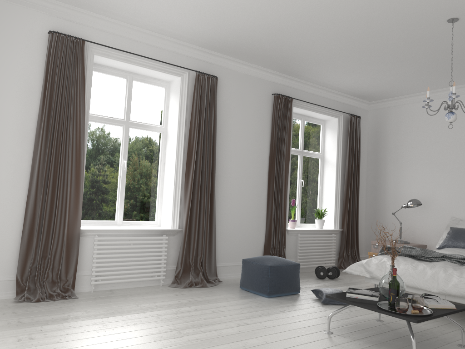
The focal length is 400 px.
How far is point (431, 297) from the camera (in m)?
3.324
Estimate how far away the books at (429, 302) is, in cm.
333.8
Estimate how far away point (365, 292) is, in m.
3.449
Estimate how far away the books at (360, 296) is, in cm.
344.9
